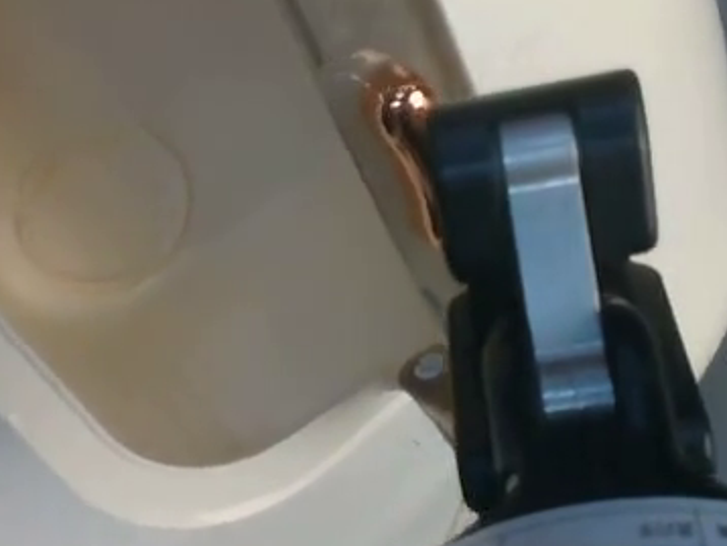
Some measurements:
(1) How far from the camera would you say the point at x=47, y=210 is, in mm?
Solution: about 501 mm
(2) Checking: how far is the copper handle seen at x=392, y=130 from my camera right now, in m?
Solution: about 0.242 m
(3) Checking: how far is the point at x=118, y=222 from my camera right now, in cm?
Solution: about 51.7 cm
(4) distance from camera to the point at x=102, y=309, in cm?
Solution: about 52.1 cm
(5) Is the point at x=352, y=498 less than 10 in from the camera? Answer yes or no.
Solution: no
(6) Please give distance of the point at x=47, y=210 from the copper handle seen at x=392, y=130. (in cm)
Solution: about 29.2 cm
